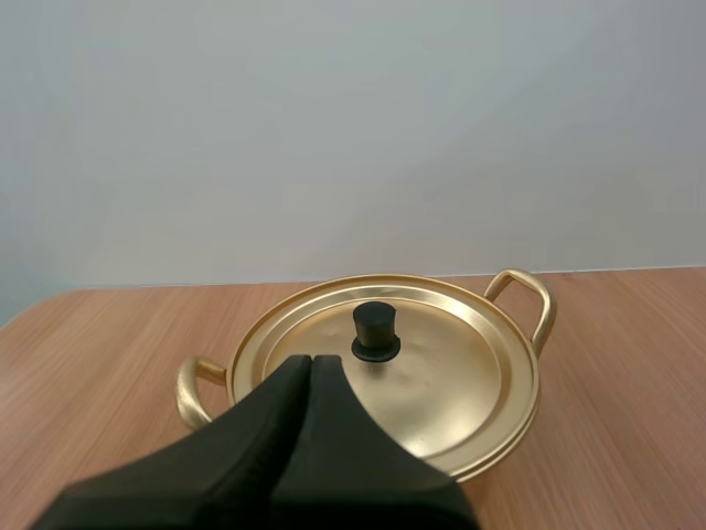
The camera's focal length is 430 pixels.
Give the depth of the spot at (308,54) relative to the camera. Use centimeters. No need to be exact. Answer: about 34 cm
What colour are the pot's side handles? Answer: Gold
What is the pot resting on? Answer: The pot is on a table with a wood-grain surface.
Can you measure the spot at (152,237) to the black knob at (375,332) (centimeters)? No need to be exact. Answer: about 30 cm
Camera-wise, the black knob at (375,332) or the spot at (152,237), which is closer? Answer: the black knob at (375,332)
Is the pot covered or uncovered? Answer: Covered
